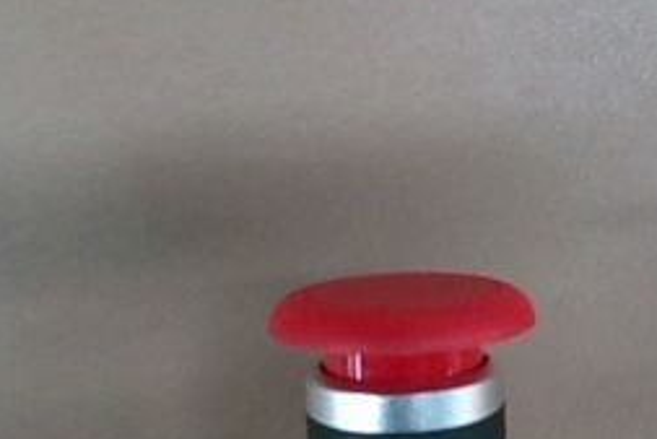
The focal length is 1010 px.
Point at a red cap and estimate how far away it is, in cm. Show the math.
Position in the image: (388, 331)
Opposite edges: (271, 332), (525, 332)
Size in the image = 525 − 271 = 254 px
Physical size ≈ 3.7 cm
Distance = focal length × physical size ÷ size in the image = 1010 × 3.7 ÷ 254 = 14.7 cm
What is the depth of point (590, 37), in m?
0.218
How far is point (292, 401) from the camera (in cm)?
22.9
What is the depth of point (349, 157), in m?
0.221
